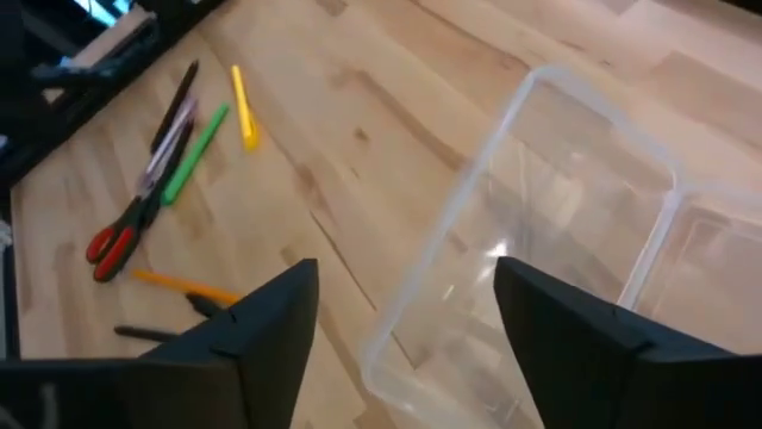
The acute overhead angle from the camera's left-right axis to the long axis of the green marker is 65°.
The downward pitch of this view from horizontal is 60°.
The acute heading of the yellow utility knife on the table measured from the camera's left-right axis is 71°.
